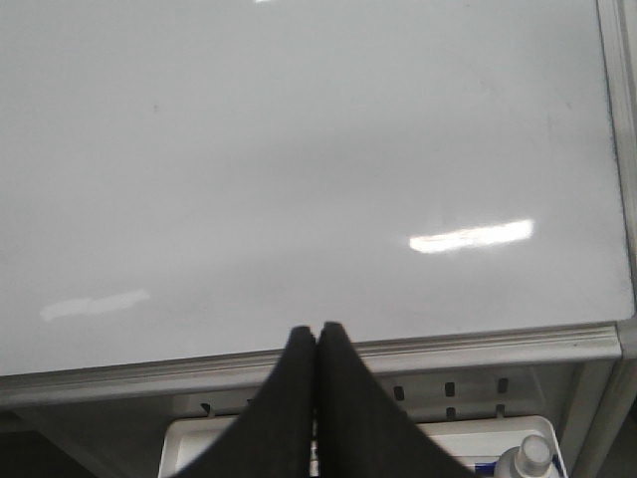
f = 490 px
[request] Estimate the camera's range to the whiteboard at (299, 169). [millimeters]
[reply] It's about 282 millimeters away.
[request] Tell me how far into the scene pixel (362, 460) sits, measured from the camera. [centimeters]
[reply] That's 6 centimeters.
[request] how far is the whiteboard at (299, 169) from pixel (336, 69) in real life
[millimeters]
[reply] Roughly 60 millimeters in a straight line.
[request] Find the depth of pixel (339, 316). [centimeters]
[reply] 28 centimeters, roughly.
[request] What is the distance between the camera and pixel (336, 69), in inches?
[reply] 11 inches from the camera.
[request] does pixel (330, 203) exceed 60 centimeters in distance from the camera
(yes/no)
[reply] no
